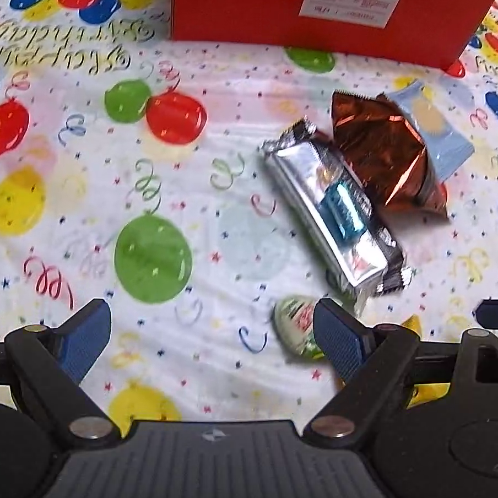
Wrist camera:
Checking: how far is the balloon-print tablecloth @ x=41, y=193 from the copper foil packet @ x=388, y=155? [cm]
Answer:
22 cm
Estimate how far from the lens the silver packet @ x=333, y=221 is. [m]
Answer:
0.23 m
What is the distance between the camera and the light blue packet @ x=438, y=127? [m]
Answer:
0.29 m
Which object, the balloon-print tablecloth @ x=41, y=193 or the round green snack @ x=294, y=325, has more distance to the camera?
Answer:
the balloon-print tablecloth
